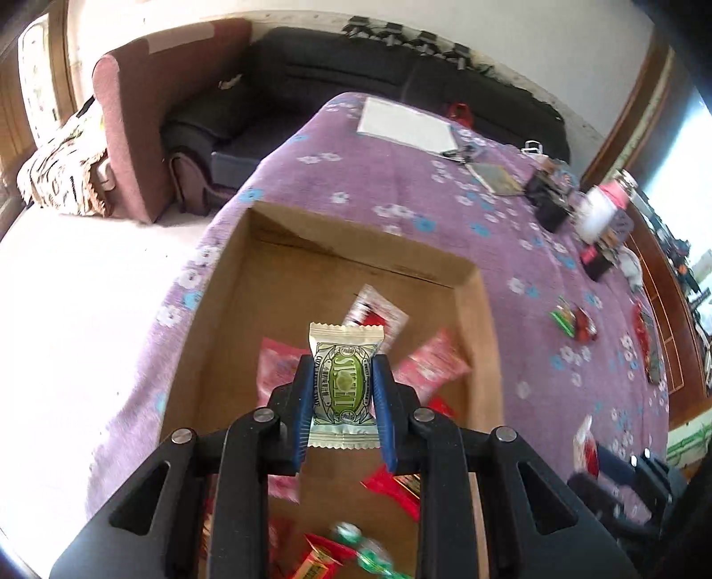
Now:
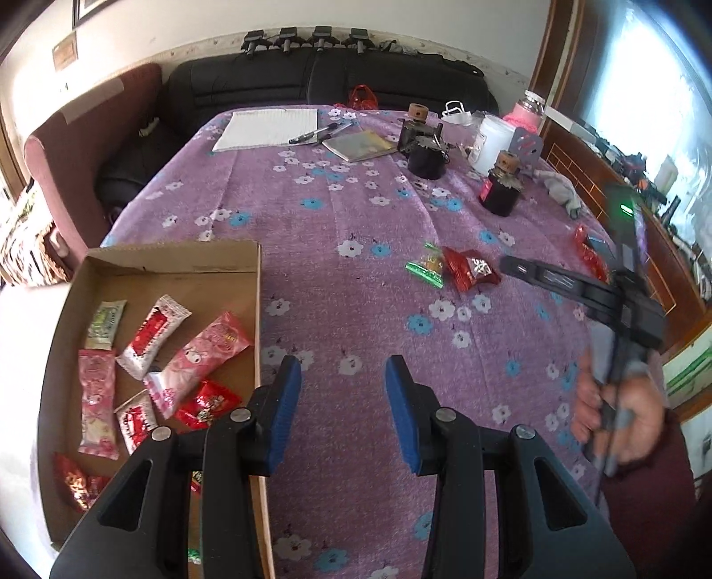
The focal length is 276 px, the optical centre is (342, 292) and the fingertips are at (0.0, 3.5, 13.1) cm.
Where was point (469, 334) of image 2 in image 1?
[580, 376]
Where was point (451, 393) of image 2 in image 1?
[570, 419]
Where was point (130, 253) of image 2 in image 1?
[318, 224]
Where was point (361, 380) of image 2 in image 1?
[529, 403]
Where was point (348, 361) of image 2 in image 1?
[522, 385]
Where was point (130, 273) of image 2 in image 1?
[302, 246]
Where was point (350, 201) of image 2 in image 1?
[506, 238]
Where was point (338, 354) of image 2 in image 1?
[516, 379]
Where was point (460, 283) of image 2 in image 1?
[582, 336]
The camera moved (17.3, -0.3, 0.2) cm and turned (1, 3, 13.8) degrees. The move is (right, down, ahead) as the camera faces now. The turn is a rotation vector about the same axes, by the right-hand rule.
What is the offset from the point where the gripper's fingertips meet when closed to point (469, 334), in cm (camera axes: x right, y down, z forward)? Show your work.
Match in image 1: (580, 376)
Lens distortion: too large to triangulate
Depth ≈ 23.9 cm
Right of the camera ≈ 12.1 cm
Down from the camera ≈ 4.0 cm
Offset = (right, down, depth) − fingertips = (12.1, 4.0, 23.9) − (0.0, 3.5, 13.1) = (12.1, 0.5, 10.8) cm
Between the fingers? no
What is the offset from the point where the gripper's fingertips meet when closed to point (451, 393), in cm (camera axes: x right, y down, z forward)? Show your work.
Match in image 1: (570, 419)
Lens distortion: too large to triangulate
Depth ≈ 20.6 cm
Right of the camera ≈ 9.0 cm
Down from the camera ≈ 8.4 cm
Offset = (right, down, depth) − fingertips = (9.0, 8.4, 20.6) − (0.0, 3.5, 13.1) = (9.0, 4.9, 7.5) cm
Between the fingers? no
